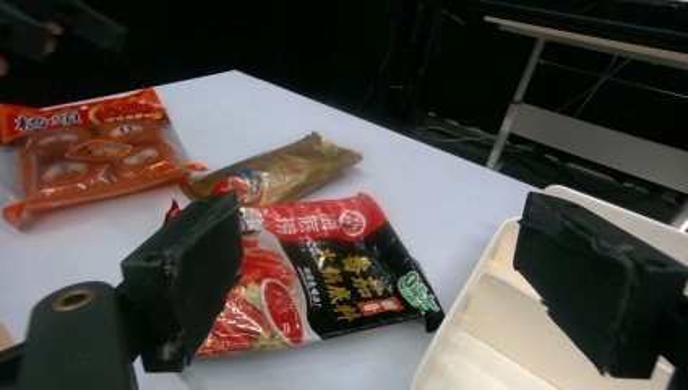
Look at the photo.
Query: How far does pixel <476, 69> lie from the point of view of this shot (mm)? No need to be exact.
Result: 2092
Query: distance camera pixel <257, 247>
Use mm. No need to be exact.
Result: 283
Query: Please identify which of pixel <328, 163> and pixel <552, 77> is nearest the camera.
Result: pixel <328, 163>
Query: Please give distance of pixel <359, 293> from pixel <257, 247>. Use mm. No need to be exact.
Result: 89
